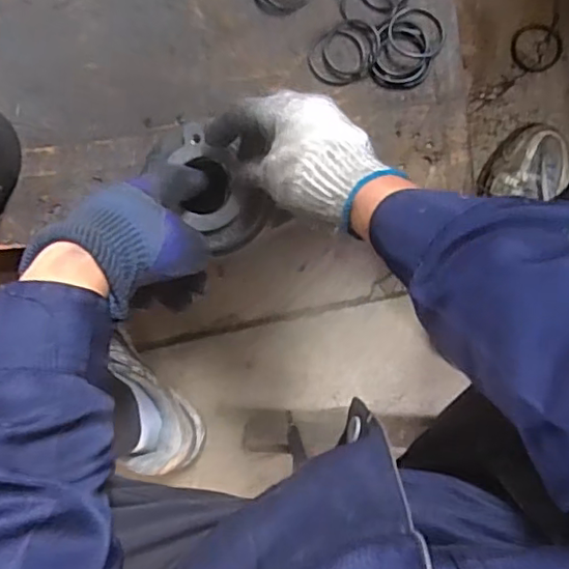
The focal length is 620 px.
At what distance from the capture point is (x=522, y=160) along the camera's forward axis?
2.086 ft

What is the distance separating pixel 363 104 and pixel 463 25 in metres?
0.212

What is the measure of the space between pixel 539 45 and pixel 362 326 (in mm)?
372

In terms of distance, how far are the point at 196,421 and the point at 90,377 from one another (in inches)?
15.41

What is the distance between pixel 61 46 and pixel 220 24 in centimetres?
15.7

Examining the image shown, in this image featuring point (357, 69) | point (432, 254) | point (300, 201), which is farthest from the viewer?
point (357, 69)

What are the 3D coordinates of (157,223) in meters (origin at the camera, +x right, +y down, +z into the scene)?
(-0.077, -0.037, 0.376)

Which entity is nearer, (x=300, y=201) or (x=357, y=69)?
(x=300, y=201)

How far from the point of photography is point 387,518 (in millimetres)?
278

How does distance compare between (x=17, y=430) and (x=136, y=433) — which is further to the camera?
(x=136, y=433)

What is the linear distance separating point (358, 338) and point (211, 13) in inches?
14.74

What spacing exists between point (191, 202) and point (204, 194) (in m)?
0.013

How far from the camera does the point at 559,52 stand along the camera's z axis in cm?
67.9

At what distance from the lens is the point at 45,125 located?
61.0 centimetres

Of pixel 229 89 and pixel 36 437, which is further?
pixel 229 89

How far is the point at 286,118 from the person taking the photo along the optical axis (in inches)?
15.86

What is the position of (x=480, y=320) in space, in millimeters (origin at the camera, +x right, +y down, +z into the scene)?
(93, 17, 295)

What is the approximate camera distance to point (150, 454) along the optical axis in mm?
641

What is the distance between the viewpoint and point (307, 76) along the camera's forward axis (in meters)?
0.577

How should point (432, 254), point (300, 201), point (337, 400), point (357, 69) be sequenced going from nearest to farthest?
point (432, 254)
point (300, 201)
point (357, 69)
point (337, 400)

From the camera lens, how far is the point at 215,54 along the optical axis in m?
0.596

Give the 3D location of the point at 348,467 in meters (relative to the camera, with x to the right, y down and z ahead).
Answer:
(0.030, 0.085, 0.293)

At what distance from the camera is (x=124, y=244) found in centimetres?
35.2
